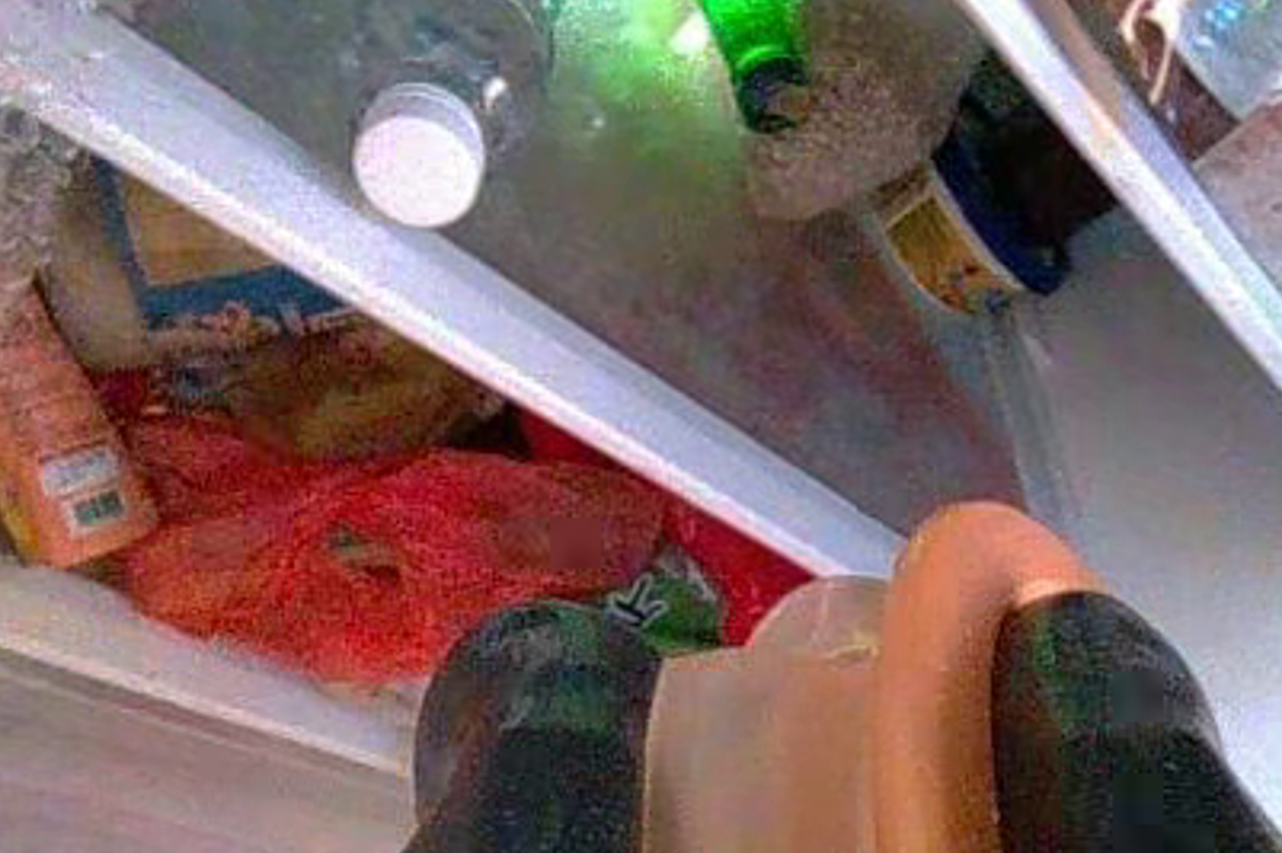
Input: Robot gripper fingers open to 8 cm: is the white cap at (423, 138) too wide to fit between them? Reply YES or NO.
Output: NO.
Input: which way would the white cap at (423, 138) have to go, left or right, to be in the middle of the frame horizontally?
Output: Right.
